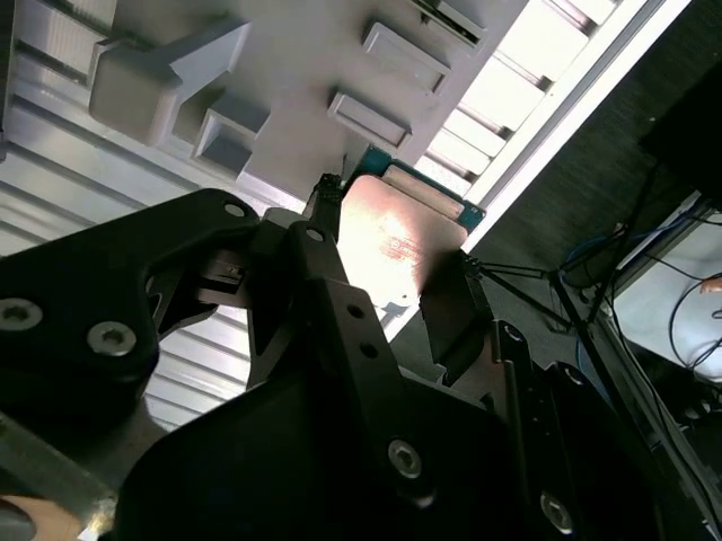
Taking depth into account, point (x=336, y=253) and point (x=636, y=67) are 125.5 centimetres apart.
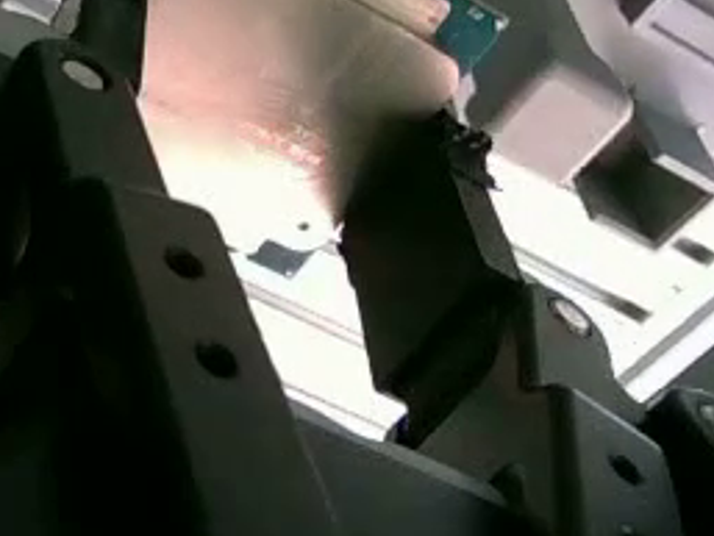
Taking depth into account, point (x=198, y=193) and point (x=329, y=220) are 2.0 centimetres apart.
